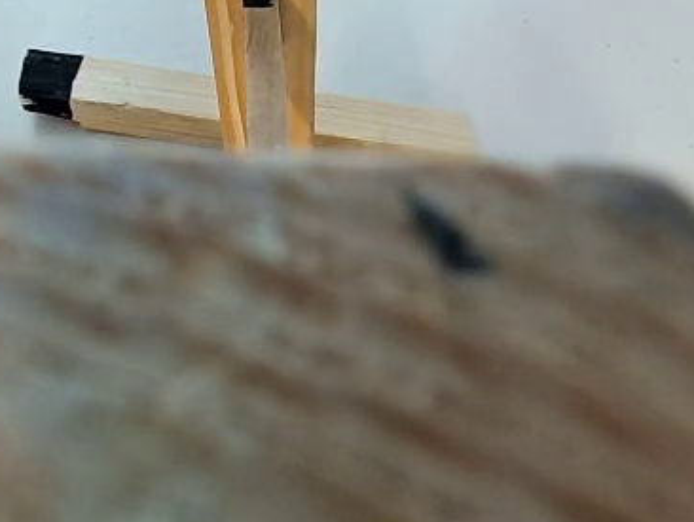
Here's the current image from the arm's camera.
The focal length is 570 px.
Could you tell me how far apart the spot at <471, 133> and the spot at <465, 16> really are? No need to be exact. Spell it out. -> One hundred twenty millimetres
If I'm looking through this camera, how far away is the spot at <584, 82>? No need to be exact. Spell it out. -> Three hundred seventy-nine millimetres
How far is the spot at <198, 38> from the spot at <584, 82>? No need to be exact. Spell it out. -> Two hundred forty-five millimetres
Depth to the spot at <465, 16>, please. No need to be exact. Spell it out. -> Three hundred eighty-two millimetres
